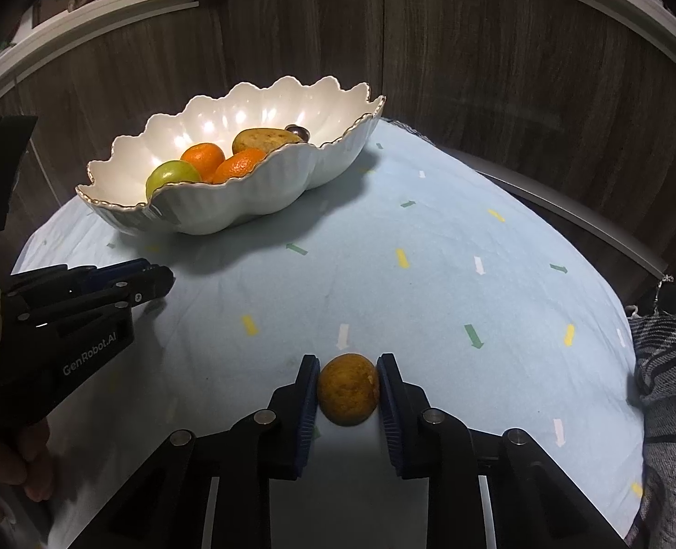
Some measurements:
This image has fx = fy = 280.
Query: For this image, determine the depth of the spot at <532, 396>. Roughly is fine.
Result: 104 mm or so.
Query: Is the spot at <497, 168> at a shallower depth than the spot at <188, 273>? Write 1 for yes and 0 for no.
Result: 0
Query: how far the spot at <532, 396> from the spot at <443, 345>
Roughly is fine.
Result: They're about 54 mm apart.
Query: Along the viewing direction, how far away is the spot at <407, 394>? Roughly is fine.
Result: Somewhere near 84 mm.
Query: Is the spot at <425, 467> or is the spot at <443, 345> the farther one from the camera?
Result: Farther: the spot at <443, 345>
Query: What's the length of the vector from the spot at <407, 394> to the spot at <418, 413>? Roughly is fine.
Result: 10 mm or so.
